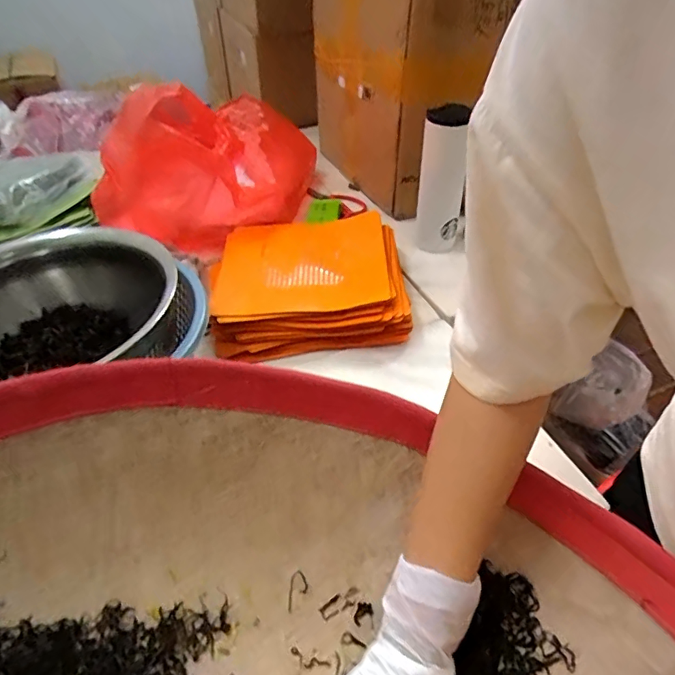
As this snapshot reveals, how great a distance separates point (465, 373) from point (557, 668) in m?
0.246

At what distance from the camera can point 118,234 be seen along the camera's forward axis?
63.5cm

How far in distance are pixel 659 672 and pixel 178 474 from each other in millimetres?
408

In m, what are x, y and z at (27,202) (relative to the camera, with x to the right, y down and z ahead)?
(-0.521, -0.226, 0.845)

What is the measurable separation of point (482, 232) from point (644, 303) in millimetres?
90

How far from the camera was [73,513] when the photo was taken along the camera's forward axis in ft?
1.419

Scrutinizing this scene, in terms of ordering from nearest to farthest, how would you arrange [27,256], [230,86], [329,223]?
[27,256] < [329,223] < [230,86]

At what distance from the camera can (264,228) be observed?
851mm

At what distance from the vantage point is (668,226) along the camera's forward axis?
209 millimetres

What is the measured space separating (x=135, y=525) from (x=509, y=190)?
403 mm

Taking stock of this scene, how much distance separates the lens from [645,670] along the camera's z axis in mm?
373

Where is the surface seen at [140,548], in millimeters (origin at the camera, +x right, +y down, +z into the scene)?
(-172, 185, 439)

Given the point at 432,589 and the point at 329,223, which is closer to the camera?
the point at 432,589

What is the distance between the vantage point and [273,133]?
37.80 inches

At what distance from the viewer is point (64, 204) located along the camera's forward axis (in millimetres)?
917

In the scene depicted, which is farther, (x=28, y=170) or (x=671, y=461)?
(x=28, y=170)

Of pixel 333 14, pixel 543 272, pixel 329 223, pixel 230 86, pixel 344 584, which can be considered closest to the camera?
pixel 543 272

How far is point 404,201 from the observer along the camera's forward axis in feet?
2.985

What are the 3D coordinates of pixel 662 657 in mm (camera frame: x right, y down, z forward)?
(241, 238, 373)

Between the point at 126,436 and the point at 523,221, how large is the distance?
36.5cm

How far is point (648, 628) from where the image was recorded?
386mm

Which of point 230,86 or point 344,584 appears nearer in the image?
point 344,584

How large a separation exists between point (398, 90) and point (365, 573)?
2.310ft
